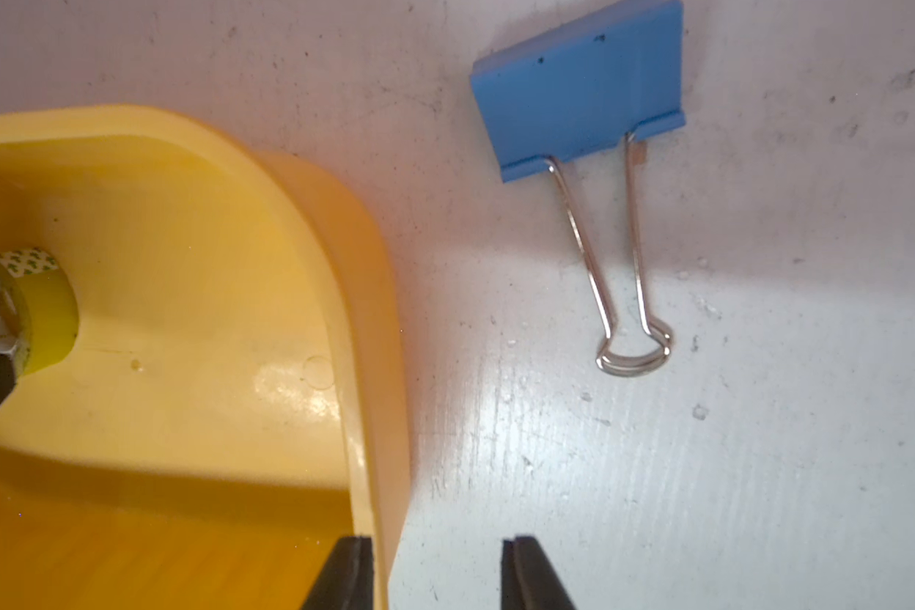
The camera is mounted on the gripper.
1. Held up as a printed transparency and seen from its reverse side, which side of the tape would the blue binder clip be on, right or left?
left
2. Switching sharp focus from the tape to the blue binder clip, should the focus distance move farther or nearer?
nearer
3. If the gripper's shell got scuffed by the tape, which side, left or right in the camera's view, would the scuff most likely be on?
left
4. Dragging both straight at the camera, does the tape reach it after the blue binder clip?
yes
5. After applying np.flipud to the image, which would appear higher, the tape or the blue binder clip?
the tape
